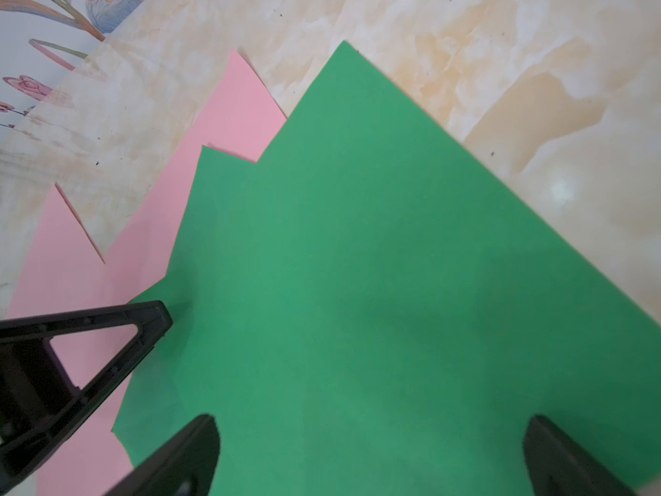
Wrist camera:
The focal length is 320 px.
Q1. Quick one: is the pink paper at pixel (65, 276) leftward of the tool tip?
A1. Yes.

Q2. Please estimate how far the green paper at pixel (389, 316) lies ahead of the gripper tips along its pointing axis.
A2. 3.9 cm.

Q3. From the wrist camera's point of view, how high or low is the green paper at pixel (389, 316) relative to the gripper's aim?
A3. Up 1.3 cm.

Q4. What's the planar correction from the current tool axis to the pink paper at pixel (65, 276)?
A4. Left 28.2 cm; down 5.8 cm.

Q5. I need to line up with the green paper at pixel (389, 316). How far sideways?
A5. Right 0.6 cm.

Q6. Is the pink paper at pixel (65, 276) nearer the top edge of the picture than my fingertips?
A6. Yes.

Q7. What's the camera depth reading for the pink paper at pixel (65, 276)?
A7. 29.2 cm.

